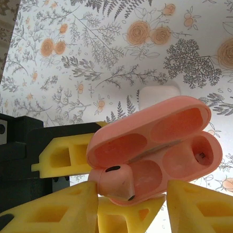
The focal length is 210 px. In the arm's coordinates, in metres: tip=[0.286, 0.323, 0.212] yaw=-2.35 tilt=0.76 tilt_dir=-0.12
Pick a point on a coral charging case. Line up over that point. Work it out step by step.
Coral charging case: at (171, 137)
Where the gripper would land: (133, 189)
Offset right in the picture: about 0.017 m
Offset up in the picture: about 0.023 m
Picture right, in the arm's axes = (cos(yaw), sin(yaw)) = (cos(-2.35), sin(-2.35)) = (-0.703, -0.711)
Picture up, in the arm's axes = (-sin(yaw), cos(yaw)) = (0.711, -0.703)
Move = offset right * picture right + offset up * picture up = 0.017 * (-0.703, -0.711) + 0.023 * (0.711, -0.703) = (0.004, -0.028) m
New position = tip + move = (0.286, 0.323) + (0.004, -0.028) = (0.290, 0.295) m
Distance to move = sqrt(0.004^2 + (-0.028)^2) = 0.028 m
Lined up before moving (within 0.02 m)? 0.028 >= 0.02, so no
